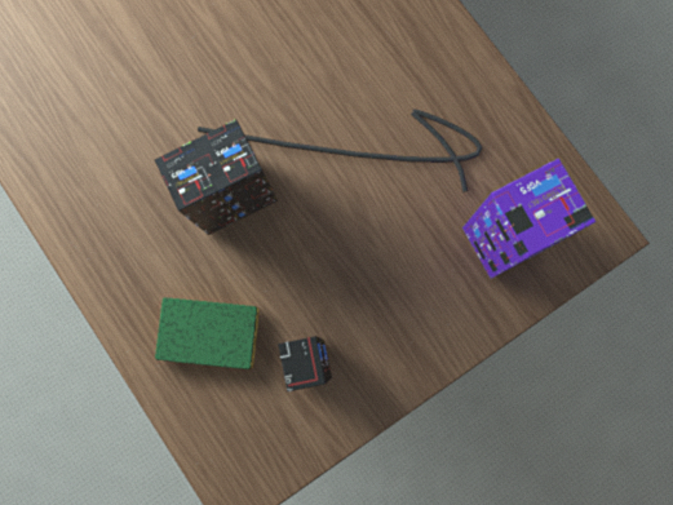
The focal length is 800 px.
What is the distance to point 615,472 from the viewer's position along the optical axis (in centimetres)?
170.2

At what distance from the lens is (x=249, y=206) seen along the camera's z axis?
92.6 centimetres

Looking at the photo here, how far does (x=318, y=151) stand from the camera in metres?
0.975

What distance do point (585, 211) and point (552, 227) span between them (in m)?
0.035

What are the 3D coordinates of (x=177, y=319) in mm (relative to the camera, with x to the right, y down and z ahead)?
(-186, 78, 930)

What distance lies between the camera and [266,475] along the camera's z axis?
931mm

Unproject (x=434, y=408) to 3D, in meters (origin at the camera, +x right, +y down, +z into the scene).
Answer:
(0.209, 0.334, 1.727)

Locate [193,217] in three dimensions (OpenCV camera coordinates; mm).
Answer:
(-154, -37, 853)

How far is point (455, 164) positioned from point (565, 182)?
22.9 centimetres

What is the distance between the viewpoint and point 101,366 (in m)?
1.757

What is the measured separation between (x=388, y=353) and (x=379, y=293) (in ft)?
0.231

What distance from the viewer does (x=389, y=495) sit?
1.707 m

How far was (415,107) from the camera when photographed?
0.981 m

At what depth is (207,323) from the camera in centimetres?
92.9

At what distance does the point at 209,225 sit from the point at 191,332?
12.7 centimetres

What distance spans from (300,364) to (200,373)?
9.18 inches

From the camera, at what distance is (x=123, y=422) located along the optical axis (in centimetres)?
174.0
